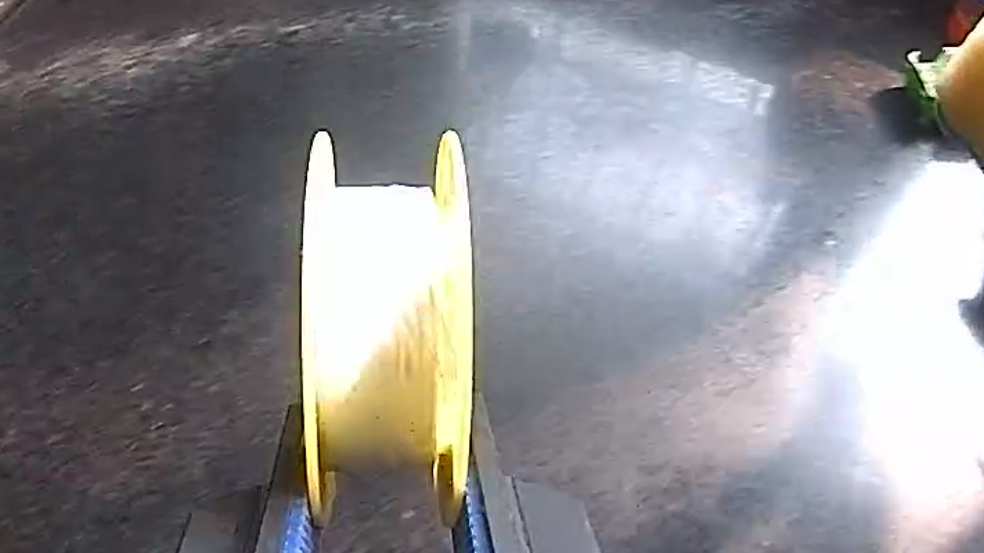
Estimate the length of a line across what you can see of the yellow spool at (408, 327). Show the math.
True size: about 2.1 cm
Edges: (300, 326), (473, 328)
Size in pixels = sqrt((473 - 300)^2 + (328 - 326)^2) = 173 px
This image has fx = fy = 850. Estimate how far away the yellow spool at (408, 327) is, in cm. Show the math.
Depth = focal length * true size / size in pixels = 850 * 2.1 / 173 = 10.3 cm
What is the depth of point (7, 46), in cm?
39.9
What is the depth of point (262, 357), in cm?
30.0
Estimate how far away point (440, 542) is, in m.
0.260
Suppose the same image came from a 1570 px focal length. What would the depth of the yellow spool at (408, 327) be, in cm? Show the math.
Depth = focal length * true size / size in pixels = 1570 * 2.1 / 173 = 19.1 cm
